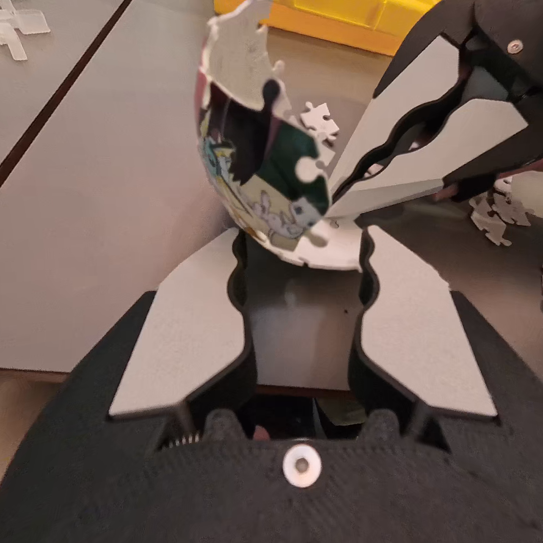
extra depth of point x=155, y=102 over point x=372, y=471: 14 cm.
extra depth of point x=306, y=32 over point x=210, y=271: 16 cm.
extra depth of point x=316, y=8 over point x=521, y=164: 11 cm.
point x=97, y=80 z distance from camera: 19 cm.
